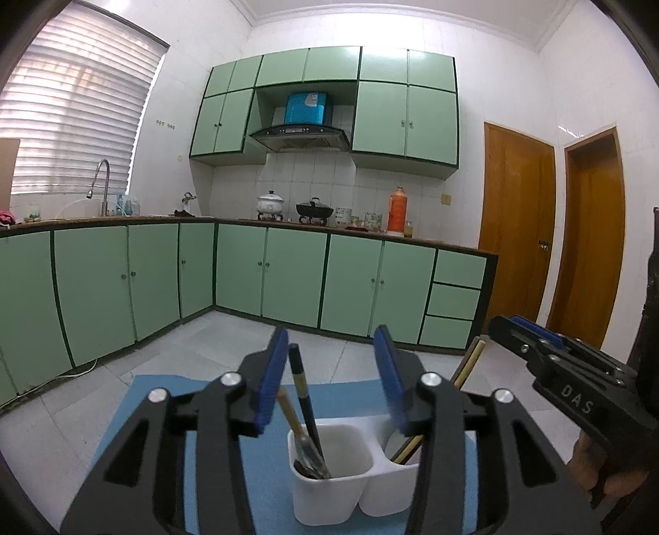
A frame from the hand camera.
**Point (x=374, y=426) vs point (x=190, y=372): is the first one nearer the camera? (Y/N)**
Y

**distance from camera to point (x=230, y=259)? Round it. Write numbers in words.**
One hundred ninety-three centimetres

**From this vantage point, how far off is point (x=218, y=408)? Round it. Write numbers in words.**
Six centimetres

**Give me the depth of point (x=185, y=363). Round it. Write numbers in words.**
One hundred twenty-one centimetres

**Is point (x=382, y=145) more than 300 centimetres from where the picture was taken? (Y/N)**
N

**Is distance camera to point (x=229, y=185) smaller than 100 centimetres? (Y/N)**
N

